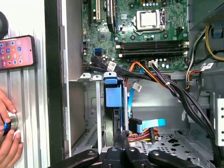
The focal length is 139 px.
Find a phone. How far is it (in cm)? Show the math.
Position in the image: (17, 52)
Edge pixels: (15, 37), (17, 67)
Apparent size = √((17 − 15)² + (67 − 37)²) = 30 px
Physical size ≈ 7.7 cm
Distance = focal length × physical size ÷ apparent size = 139 × 7.7 ÷ 30 = 35.7 cm
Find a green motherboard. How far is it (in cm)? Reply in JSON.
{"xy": [140, 31], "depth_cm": 32.3}
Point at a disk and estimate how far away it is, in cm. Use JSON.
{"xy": [112, 101], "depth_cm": 18.9}
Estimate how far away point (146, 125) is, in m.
0.149
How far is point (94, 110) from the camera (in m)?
0.349
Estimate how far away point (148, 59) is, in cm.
31.9
